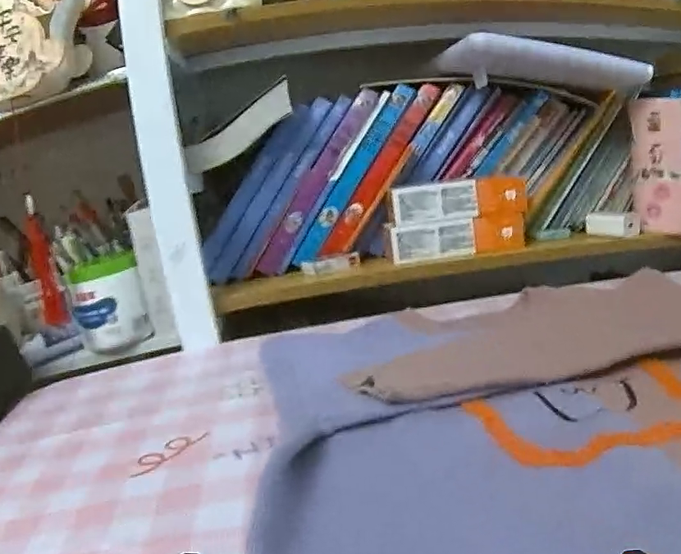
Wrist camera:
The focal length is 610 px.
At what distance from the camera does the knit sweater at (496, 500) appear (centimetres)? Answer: 25
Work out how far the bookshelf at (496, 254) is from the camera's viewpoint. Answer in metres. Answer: 0.64
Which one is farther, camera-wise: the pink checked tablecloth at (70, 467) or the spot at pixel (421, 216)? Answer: spot at pixel (421, 216)
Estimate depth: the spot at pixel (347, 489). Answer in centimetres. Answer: 28
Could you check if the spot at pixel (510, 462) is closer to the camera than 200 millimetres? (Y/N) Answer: N.
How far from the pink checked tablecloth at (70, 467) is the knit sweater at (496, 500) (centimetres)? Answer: 29
